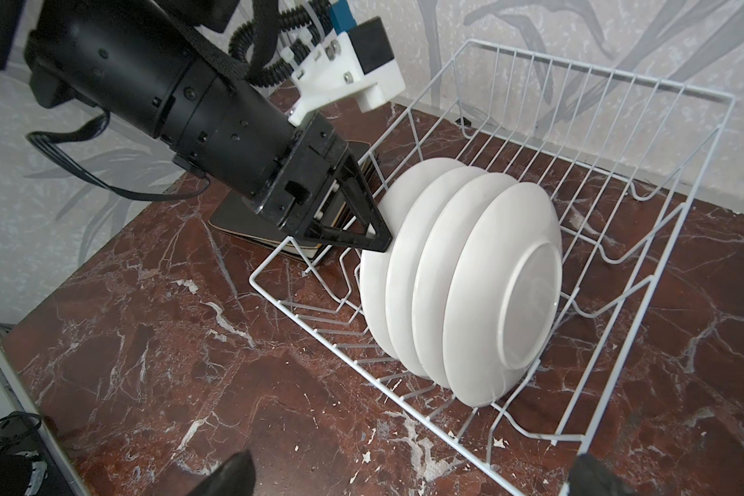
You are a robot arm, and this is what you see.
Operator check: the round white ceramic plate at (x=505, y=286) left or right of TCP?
right
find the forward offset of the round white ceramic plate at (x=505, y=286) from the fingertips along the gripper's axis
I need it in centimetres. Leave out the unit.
15.7
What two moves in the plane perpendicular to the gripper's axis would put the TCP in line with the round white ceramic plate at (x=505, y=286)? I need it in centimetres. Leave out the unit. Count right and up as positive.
[7.8, -2.4]
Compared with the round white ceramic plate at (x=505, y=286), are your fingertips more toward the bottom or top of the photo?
bottom
